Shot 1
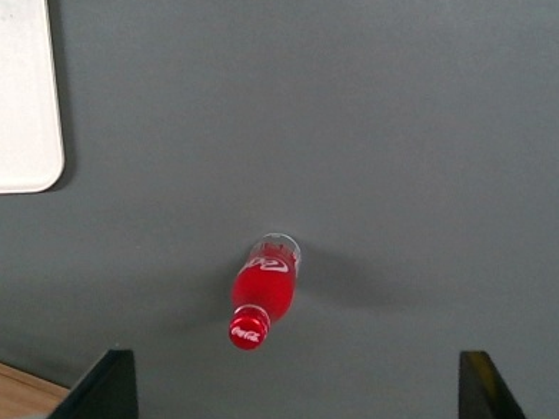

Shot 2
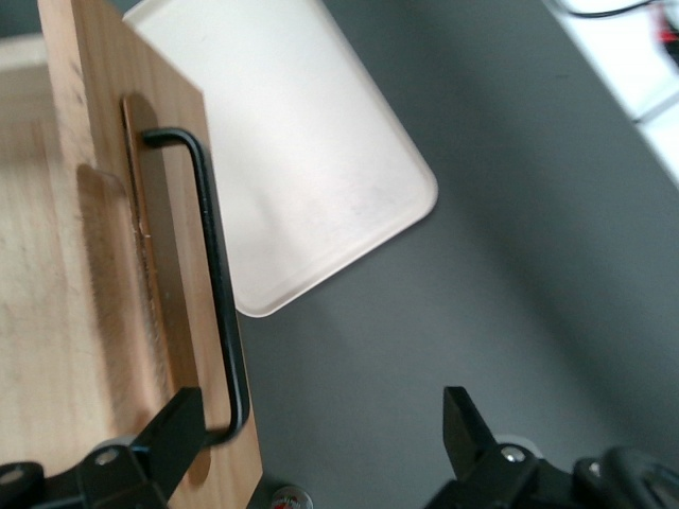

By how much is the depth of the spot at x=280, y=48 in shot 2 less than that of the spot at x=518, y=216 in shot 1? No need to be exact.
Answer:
9 cm.
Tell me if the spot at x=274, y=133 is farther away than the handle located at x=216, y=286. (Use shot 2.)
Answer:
Yes.
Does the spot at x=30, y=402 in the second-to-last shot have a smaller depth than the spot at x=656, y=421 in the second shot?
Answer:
No.
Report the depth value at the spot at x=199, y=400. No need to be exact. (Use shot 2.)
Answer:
14 cm.
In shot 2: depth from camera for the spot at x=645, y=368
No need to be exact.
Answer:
45 cm.
